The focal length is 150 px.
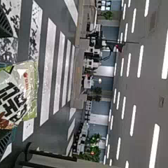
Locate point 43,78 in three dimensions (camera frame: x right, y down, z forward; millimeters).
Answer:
(-835, -121, 3026)

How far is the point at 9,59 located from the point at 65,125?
4601 millimetres

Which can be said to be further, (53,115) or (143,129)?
(143,129)

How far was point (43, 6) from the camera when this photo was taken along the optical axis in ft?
8.632

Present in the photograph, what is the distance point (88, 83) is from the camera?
30.332 ft

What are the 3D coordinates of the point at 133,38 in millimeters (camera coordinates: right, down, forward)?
(2485, -2301, 7934)

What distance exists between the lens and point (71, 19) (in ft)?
16.595

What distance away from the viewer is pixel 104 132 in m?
13.929

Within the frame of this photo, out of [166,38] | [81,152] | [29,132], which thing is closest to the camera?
[29,132]

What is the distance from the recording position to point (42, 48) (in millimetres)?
2807

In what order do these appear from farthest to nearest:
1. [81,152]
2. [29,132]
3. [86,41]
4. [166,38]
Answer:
[81,152] > [86,41] > [166,38] > [29,132]

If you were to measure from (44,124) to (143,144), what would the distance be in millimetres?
3228

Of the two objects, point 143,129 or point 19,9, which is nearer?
point 19,9

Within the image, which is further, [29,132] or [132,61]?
[132,61]

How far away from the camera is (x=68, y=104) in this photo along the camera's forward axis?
6.144m

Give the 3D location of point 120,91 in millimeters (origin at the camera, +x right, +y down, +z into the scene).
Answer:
(2382, 494, 10429)

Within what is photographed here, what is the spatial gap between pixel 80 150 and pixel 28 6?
8.730 metres

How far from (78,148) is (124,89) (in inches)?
172.31

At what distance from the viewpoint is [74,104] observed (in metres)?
6.754

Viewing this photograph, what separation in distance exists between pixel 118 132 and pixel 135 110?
3.362 m

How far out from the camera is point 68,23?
4733 millimetres

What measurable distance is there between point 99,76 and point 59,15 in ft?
34.887

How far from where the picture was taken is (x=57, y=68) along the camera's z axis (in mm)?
3954
